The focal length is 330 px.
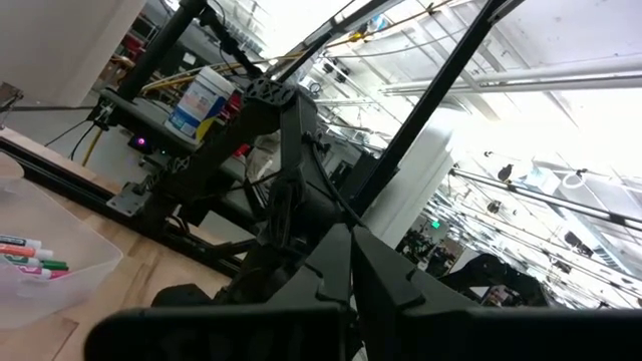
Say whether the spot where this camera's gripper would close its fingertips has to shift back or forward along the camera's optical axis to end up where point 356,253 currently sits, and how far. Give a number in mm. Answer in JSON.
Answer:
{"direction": "back", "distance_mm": 20}

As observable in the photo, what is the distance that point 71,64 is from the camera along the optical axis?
43.1 cm

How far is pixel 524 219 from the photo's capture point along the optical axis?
487.6 centimetres

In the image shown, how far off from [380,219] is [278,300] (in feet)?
13.36

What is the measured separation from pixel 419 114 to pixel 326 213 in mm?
492

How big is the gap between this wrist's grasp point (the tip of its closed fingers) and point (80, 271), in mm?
369

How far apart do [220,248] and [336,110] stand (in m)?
4.74

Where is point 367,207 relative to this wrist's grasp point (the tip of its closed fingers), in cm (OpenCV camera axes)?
(8.9, 3.5, 63.4)

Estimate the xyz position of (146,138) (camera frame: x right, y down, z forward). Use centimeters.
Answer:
(-50.1, -12.6, 91.6)

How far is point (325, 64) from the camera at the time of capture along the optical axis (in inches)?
204.72

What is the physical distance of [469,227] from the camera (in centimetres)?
524.0

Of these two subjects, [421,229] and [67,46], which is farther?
[421,229]

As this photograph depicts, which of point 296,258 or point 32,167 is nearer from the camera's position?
point 296,258

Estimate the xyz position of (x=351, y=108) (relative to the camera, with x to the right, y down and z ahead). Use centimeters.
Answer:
(43.5, -117.1, 511.8)

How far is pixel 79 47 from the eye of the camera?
428 millimetres

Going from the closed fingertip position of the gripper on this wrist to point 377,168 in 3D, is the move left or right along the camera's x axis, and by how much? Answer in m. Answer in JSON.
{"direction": "right", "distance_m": 0.111}

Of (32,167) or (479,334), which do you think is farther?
(32,167)

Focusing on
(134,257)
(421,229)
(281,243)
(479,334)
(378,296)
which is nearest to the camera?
(479,334)

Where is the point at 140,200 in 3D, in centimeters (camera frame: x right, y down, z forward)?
(-39.2, 3.6, 69.1)

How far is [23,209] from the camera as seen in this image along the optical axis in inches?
16.96

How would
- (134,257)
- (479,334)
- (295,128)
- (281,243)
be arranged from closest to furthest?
(479,334)
(281,243)
(295,128)
(134,257)

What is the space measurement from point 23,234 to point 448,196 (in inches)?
212.77

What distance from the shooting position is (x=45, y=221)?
1.421ft

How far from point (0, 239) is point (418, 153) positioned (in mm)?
3999

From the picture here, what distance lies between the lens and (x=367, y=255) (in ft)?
0.27

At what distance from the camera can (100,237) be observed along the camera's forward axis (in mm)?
422

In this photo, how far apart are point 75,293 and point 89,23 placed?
34.1cm
